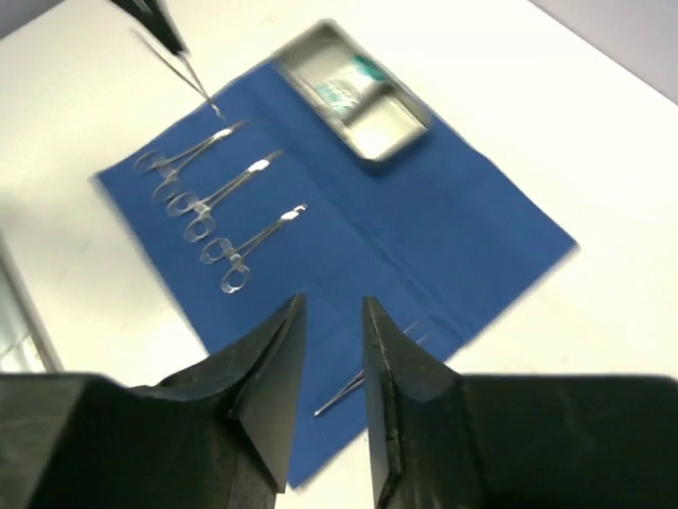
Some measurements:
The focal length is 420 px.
the point at 451,35 distance to camera ... 51.8 cm
depth to the point at 316,92 ... 49.1 cm
camera-to-point at 636,77 distance ... 46.7 cm
